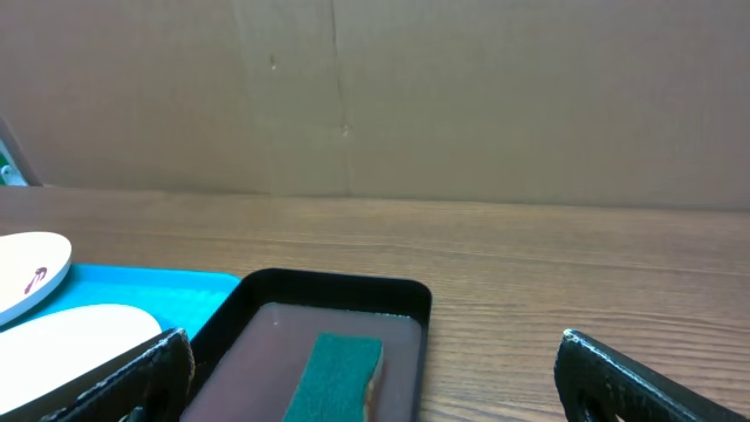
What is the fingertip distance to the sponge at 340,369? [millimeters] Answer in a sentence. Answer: The distance separating the sponge at 340,369 from the fingertips is 204 millimeters.
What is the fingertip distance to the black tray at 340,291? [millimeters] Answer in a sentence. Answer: The distance separating the black tray at 340,291 from the fingertips is 286 millimeters.
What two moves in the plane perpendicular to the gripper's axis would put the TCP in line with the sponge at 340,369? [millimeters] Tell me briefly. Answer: You'd move 24 millimeters left and 152 millimeters down.
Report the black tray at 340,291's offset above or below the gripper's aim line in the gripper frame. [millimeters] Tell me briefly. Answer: It's 158 millimeters down in the gripper's frame.
